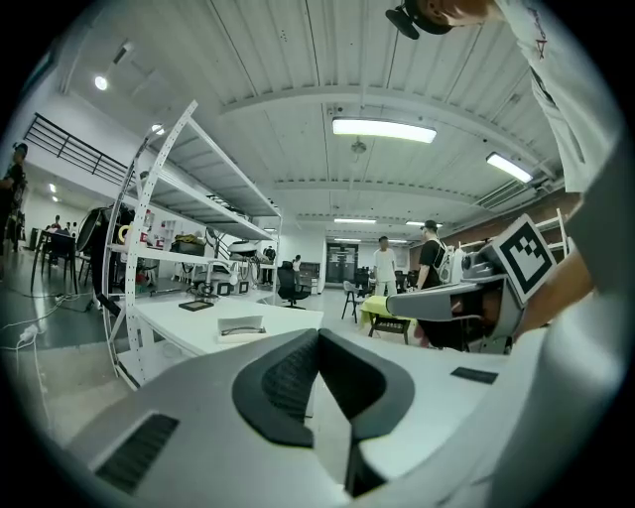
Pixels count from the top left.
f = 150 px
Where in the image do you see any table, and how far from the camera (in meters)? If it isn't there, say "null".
190,333, 0.36 m
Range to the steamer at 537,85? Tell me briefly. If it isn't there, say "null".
null
